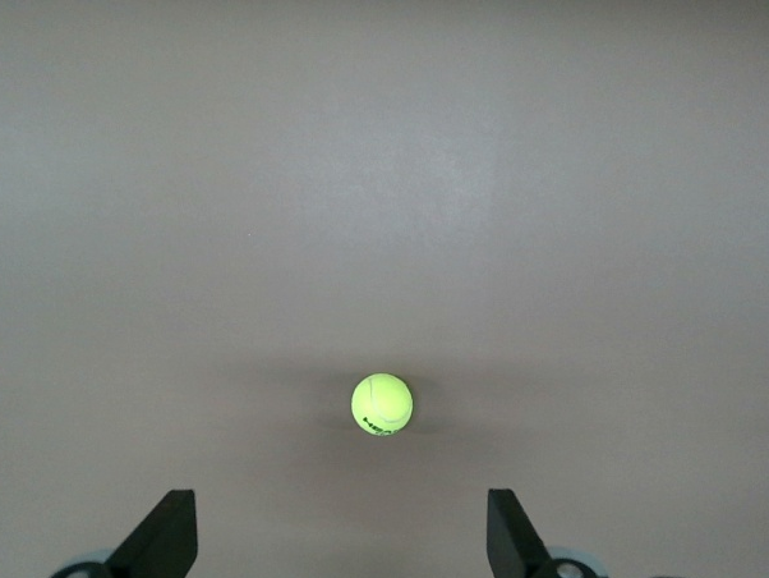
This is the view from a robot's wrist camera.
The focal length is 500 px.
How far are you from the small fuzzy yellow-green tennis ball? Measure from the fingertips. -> about 34.3 cm
